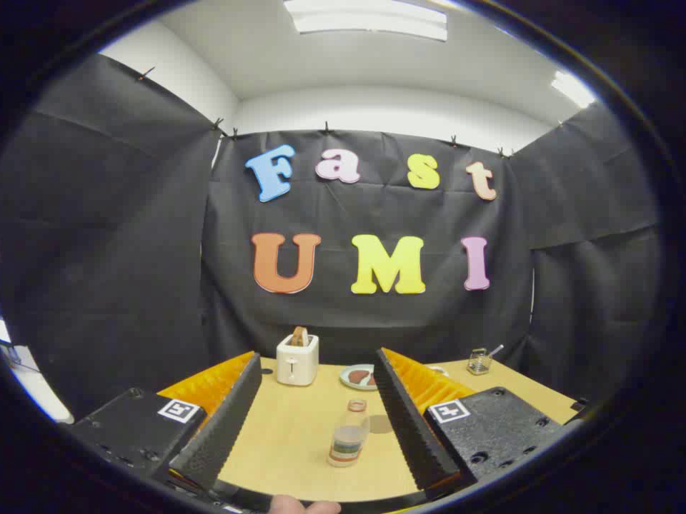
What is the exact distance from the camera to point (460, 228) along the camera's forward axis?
3.728 feet

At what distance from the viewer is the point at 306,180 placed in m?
1.176

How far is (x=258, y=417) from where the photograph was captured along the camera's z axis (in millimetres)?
443

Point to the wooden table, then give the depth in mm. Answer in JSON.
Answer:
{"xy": [290, 435], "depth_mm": 382}

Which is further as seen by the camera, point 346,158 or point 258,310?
point 346,158

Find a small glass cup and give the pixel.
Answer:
(479, 362)

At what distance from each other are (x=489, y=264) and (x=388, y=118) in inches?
56.56

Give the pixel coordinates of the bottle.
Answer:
(349, 434)

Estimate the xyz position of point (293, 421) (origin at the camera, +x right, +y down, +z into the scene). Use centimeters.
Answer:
(-11.4, 48.5, 44.8)

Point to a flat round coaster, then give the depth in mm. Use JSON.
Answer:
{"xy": [381, 424], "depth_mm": 442}

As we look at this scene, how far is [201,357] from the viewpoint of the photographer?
0.857m

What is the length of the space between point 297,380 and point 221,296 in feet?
1.966

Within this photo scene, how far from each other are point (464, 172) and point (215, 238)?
4.869ft

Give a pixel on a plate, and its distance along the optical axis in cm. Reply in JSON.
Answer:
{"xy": [346, 380], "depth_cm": 68.2}

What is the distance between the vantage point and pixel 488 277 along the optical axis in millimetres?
1073

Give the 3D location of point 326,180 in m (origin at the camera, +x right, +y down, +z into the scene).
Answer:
(-0.081, -0.468, 1.182)

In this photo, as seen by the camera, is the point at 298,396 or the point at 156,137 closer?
the point at 298,396

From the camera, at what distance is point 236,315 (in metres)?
0.971

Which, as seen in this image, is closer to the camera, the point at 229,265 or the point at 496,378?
the point at 496,378

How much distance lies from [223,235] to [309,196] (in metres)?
0.481

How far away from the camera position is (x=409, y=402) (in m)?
0.085

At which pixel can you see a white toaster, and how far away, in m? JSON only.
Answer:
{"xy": [297, 360], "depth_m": 0.661}

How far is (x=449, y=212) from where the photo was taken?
1.160 metres
